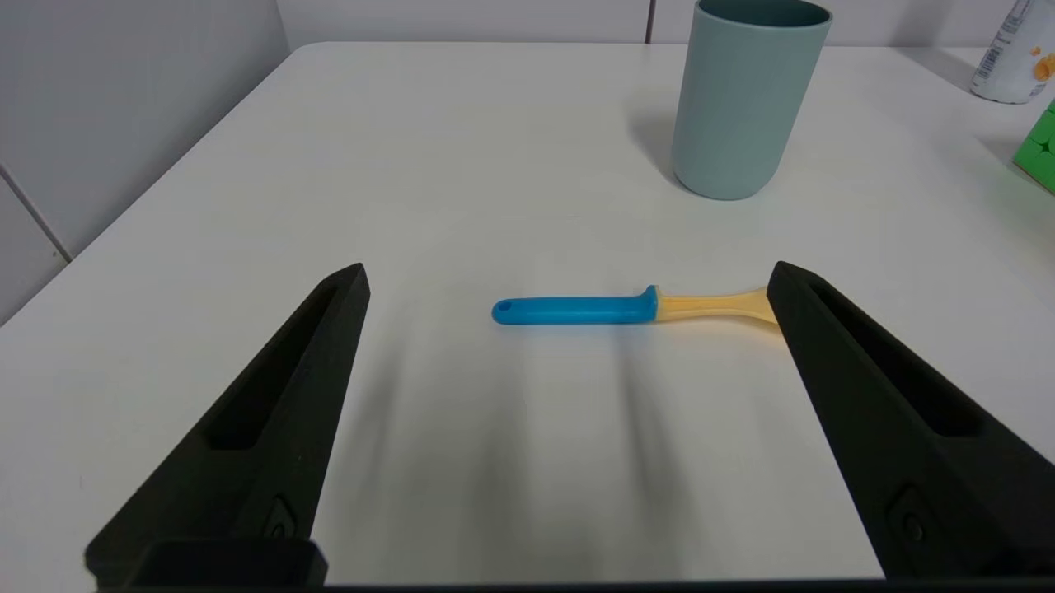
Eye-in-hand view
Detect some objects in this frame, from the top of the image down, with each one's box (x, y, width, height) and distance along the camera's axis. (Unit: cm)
- green cup: [672, 0, 160, 200], 27.3 cm
- blue and yellow spoon: [492, 285, 285, 40], 24.5 cm

